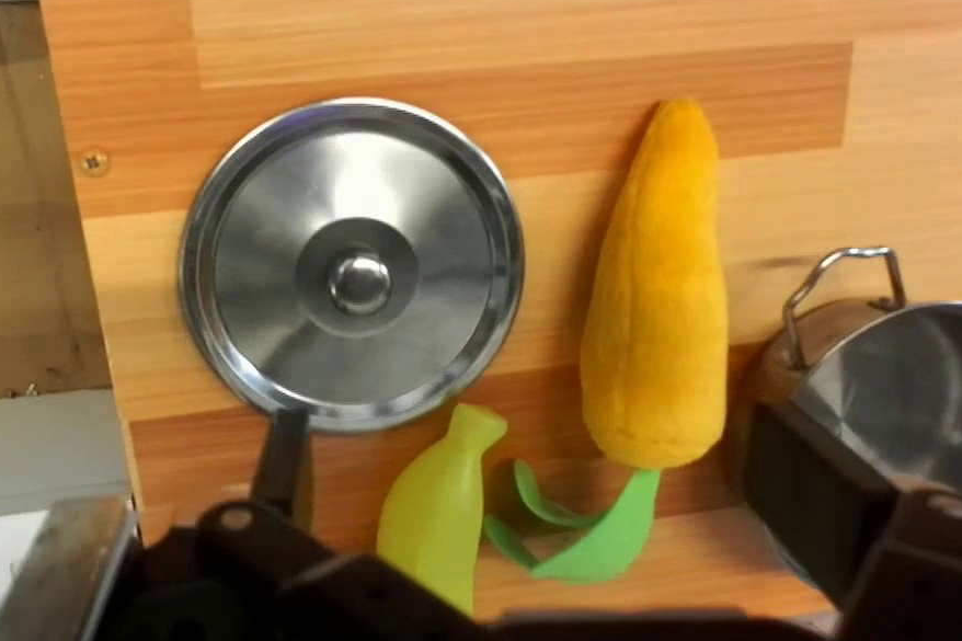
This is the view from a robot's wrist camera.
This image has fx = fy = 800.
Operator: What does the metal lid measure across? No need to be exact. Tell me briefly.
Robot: Looks like 99 millimeters.
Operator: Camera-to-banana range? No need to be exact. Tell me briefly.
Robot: About 242 millimeters from the camera.
